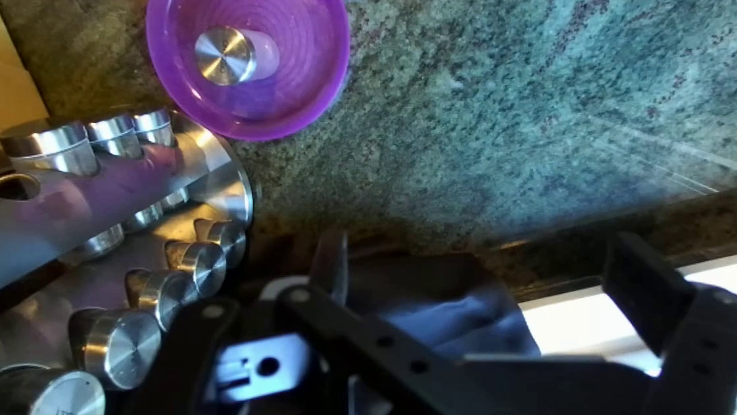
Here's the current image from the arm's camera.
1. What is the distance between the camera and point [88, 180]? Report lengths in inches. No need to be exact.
12 inches
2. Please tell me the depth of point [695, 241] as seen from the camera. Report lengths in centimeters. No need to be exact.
48 centimeters
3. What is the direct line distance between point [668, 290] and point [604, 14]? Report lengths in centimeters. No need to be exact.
38 centimeters
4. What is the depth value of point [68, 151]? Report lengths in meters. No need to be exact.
0.30 meters
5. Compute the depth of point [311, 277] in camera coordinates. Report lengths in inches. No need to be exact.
5 inches
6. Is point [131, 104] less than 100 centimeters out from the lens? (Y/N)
Y
